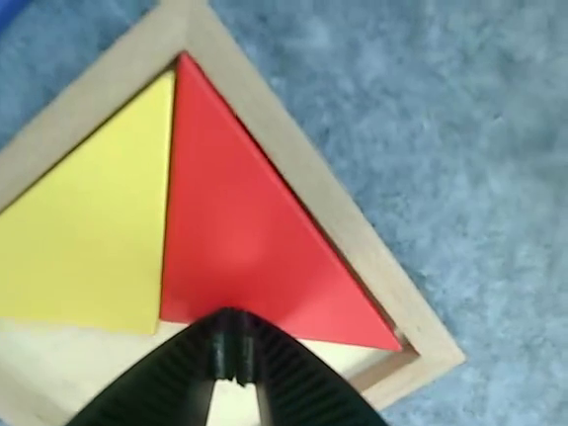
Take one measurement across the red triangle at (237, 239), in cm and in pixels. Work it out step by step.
True span: about 4.3 cm
Edges: (163, 294), (294, 199)
Span in pixels = sqrt((294 - 163)^2 + (294 - 199)^2) = 162 px
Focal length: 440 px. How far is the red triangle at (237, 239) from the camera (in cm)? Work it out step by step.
Depth = focal length * true span / span in pixels = 440 * 4.3 / 162 = 11.7 cm
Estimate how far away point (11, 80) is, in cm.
10.5
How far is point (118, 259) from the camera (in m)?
0.111
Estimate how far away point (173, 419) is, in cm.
8.5
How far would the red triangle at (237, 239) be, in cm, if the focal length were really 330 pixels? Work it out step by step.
Depth = focal length * true span / span in pixels = 330 * 4.3 / 162 = 8.8 cm
